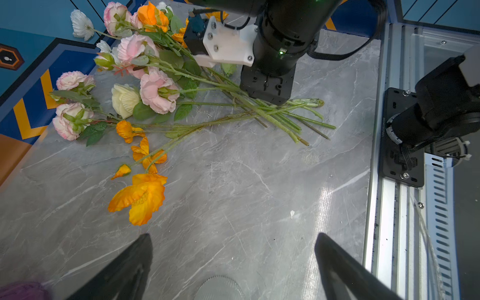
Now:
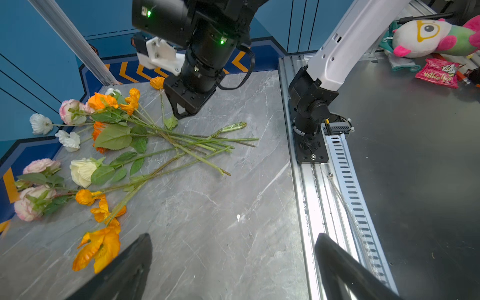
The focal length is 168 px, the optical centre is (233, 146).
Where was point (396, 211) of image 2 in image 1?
out of view
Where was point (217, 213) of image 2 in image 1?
[268, 200]
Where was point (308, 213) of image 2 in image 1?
[377, 239]
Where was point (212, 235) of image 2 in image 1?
[258, 223]
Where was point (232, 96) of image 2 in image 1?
[310, 60]
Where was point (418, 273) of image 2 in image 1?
out of view
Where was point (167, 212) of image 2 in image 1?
[211, 178]
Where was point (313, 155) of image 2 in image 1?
[406, 174]
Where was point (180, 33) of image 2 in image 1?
moved
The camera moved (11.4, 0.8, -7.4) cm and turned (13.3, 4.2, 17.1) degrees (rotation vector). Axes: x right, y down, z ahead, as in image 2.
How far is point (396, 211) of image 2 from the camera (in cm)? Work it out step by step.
Match in image 1: out of view, so can't triangulate
Estimated depth ≈ 32.4 cm
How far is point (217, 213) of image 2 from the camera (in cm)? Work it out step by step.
Match in image 1: (268, 200)
Lens distortion: small, but non-square pixels can throw off triangulation
Estimated depth ≈ 36.9 cm
